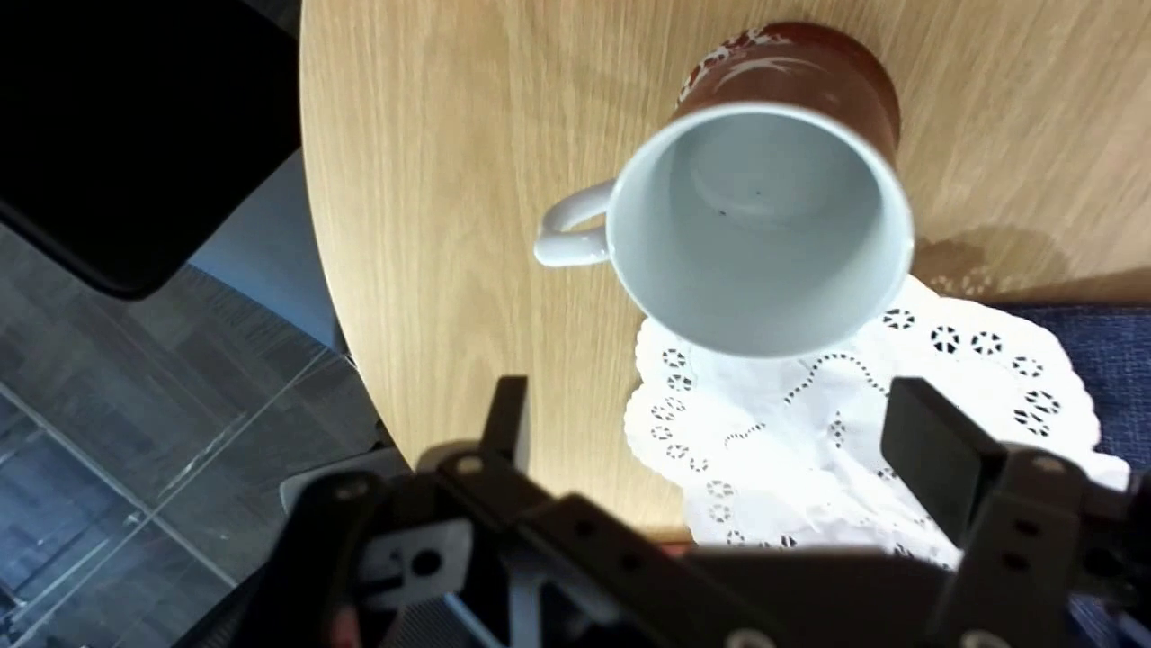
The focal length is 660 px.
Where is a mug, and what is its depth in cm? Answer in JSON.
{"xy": [753, 237], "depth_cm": 28.7}
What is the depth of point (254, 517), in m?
2.319
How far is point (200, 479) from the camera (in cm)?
227.9
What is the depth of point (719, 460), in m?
0.386
